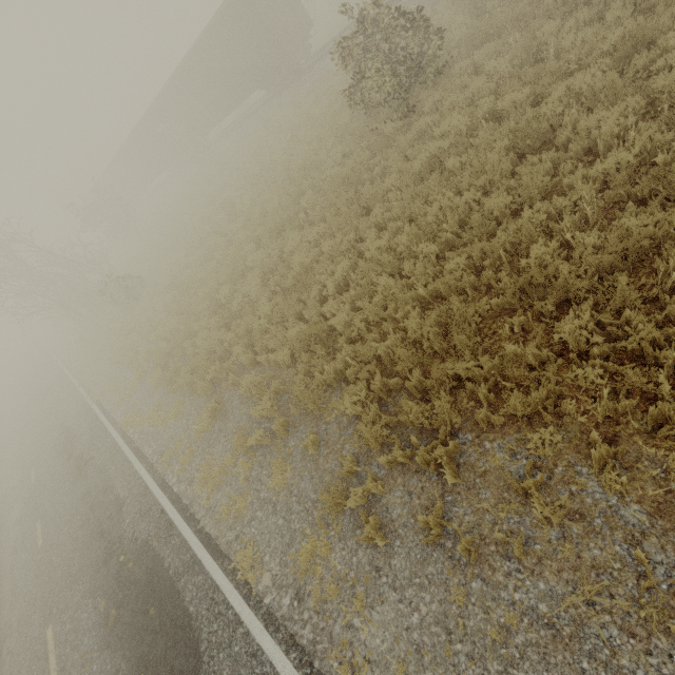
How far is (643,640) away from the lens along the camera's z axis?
2.77 meters

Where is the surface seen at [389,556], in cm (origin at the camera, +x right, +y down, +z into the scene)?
(66, 278, 429)

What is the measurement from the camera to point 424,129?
8.65 meters

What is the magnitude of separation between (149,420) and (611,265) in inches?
467

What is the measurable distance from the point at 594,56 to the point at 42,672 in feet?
54.6

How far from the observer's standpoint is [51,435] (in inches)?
630

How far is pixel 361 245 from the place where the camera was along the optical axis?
321 inches

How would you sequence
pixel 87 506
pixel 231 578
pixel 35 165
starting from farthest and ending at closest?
pixel 35 165 → pixel 87 506 → pixel 231 578

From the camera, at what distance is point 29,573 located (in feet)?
32.5

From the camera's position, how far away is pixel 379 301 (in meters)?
6.81

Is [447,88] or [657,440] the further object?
[447,88]

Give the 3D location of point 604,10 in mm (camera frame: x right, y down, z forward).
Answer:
(5669, -6944, 7156)

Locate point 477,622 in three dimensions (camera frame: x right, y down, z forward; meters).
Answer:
(1.43, 2.92, 3.46)

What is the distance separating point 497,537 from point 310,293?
632 cm

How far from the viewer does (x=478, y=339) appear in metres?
4.76

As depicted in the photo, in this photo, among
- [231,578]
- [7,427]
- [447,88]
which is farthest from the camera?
[7,427]

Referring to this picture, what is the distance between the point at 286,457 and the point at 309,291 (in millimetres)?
4042

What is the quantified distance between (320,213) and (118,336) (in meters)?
12.9

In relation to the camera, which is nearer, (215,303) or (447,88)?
(447,88)

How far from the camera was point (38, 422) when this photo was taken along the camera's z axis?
62.1 ft

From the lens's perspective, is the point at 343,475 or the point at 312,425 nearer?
the point at 343,475

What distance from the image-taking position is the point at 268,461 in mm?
6500
